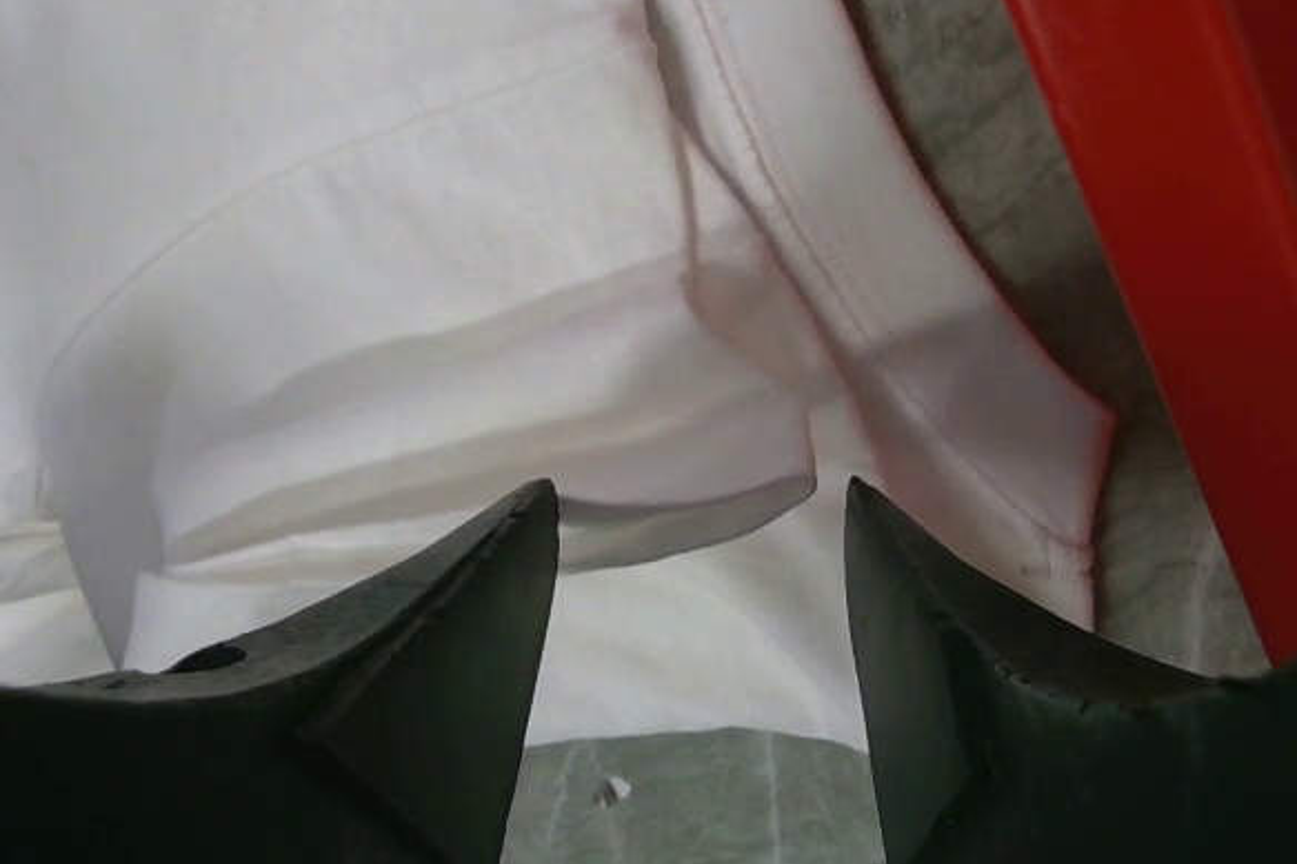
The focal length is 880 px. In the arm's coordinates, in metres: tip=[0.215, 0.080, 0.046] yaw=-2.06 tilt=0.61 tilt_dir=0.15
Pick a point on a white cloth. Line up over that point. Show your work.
White cloth: pixel (427, 189)
Spot straight below the gripper: (752, 447)
Offset right in the image ≈ -0.081 m
Offset up in the image ≈ 0.043 m
Image right, in the arm's axes = (cos(yaw), sin(yaw)) = (cos(-2.06), sin(-2.06)) = (-0.470, -0.883)
Image up, in the arm's axes = (-sin(yaw), cos(yaw)) = (0.883, -0.470)
Move = offset right × image right + offset up × image up = -0.081 × (-0.470, -0.883) + 0.043 × (0.883, -0.470) = (0.076, 0.051) m
Target = tip + move = (0.215, 0.080) + (0.076, 0.051) = (0.291, 0.131) m
Distance to move = √(0.076² + 0.051²) = 0.092 m
Already lined up (within 0.02 m)? 0.092 ≥ 0.02, so no
